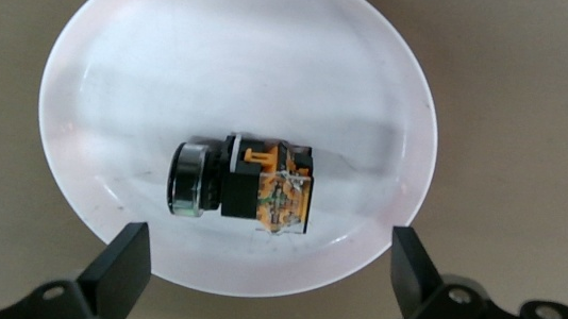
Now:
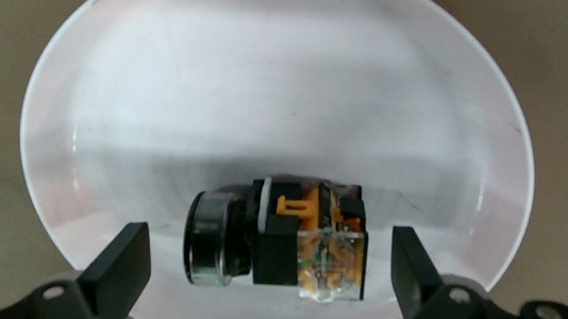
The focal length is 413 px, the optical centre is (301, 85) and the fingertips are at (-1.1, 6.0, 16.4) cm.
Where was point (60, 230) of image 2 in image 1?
[62, 171]
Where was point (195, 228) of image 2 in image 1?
[178, 168]
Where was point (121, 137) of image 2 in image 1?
[121, 93]
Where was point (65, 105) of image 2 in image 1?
[80, 61]
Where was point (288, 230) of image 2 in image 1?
[253, 171]
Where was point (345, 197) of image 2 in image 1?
[298, 153]
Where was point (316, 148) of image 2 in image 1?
[279, 113]
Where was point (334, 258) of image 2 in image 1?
[286, 197]
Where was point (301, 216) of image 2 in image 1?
[263, 163]
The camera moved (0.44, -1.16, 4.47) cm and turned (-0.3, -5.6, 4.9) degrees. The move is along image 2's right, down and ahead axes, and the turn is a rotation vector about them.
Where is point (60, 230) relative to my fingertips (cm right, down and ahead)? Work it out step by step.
Match in image 1: (62, 171)
Lens distortion: small
Corrected for the turn = (62, 171) rotated by (0.3, 5.6, -4.9) degrees = (121, 182)
Disparity in x = 121 - 60 = 61 px
Pixels from centre = 121 - 301 = -180 px
Depth = (focal length * move right - pixels from centre * move ahead) / disparity = (413 * 0.44 - (-180) * 4.47) / 61 = (181.72 - (-804.6)) / 61 = 986.32 / 61 = 16.2 cm
Right of the camera = (x - centre x) * depth / focal length = (60 - 301) * 16.2 / 413 = -9.5 cm
Down from the camera = (y - centre y) * depth / focal length = (230 - 85) * 16.2 / 413 = 5.7 cm
From the fingertips = (right, down, depth) - fingertips = (-9.5, 5.7, 16.2) - (-1.1, 6.0, 16.4) = (-8.4, -0.3, -0.2) cm
Is that point where the fingertips would close? no
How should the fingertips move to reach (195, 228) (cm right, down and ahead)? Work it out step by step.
Match in image 1: (178, 168)
Lens distortion: small
Corrected for the turn = (178, 168) rotated by (0.3, 5.6, -4.9) degrees = (228, 172)
Disparity in y = 172 - 228 = -56 px
Pixels from centre = 172 - 85 = 87 px
Depth = (focal length * move down - pixels from centre * move ahead) / disparity = (413 * (-1.16) - 87 * 4.47) / (-56) = (-479.08 - 388.89) / (-56) = -867.97 / (-56) = 15.5 cm
Right of the camera = (x - centre x) * depth / focal length = (195 - 301) * 15.5 / 413 = -4.0 cm
Down from the camera = (y - centre y) * depth / focal length = (228 - 85) * 15.5 / 413 = 5.4 cm
From the fingertips = (right, down, depth) - fingertips = (-4.0, 5.4, 15.5) - (-1.1, 6.0, 16.4) = (-2.9, -0.6, -0.9) cm
Is that point where the fingertips would close? maybe
